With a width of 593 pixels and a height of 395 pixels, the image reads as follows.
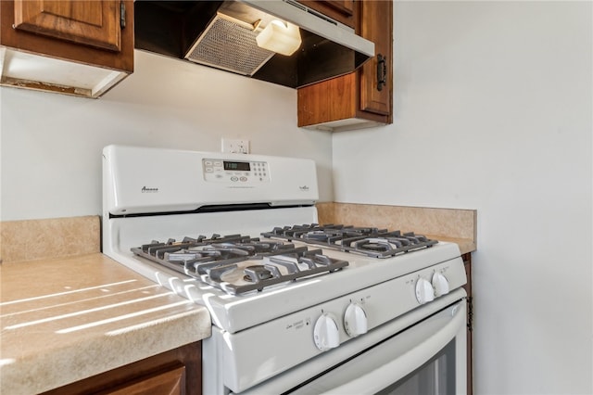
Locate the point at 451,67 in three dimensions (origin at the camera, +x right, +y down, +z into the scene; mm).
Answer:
(583, -489, 1319)

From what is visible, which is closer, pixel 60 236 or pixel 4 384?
pixel 4 384

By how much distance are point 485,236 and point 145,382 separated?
116cm

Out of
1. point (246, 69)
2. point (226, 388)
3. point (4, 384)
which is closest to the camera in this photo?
point (4, 384)

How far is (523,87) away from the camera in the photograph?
1.15 meters

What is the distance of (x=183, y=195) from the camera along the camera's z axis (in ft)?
3.51

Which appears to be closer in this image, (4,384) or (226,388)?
(4,384)

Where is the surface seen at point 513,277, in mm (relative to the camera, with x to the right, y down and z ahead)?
(730, 269, 1180)

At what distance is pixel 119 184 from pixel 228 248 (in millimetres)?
366

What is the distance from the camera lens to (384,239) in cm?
101

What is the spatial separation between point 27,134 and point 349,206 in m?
1.23

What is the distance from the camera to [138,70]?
1133 mm

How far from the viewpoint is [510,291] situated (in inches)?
46.7

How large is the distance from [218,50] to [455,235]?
3.54 feet

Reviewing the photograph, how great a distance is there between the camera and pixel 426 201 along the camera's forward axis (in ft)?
4.58

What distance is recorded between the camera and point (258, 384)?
1.79 feet

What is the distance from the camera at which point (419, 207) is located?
141 cm

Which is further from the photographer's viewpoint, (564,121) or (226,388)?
(564,121)

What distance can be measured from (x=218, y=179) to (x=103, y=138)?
0.36 meters

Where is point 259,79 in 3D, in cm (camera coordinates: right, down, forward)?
(-15, -49, 146)

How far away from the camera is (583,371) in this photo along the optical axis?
3.45ft

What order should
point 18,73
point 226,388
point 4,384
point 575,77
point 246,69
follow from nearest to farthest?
point 4,384 → point 226,388 → point 18,73 → point 575,77 → point 246,69

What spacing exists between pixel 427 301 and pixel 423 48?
1.02 m
